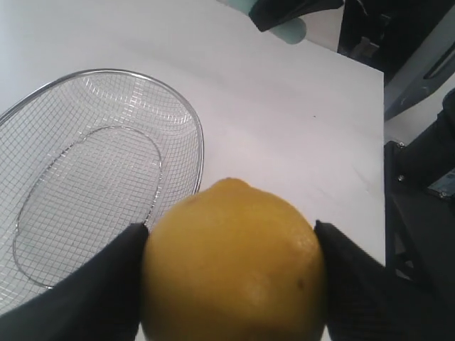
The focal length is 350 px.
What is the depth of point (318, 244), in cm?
10.5
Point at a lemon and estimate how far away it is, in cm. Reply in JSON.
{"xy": [234, 273], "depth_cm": 8.6}
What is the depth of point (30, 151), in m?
0.380
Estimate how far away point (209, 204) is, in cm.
10.1
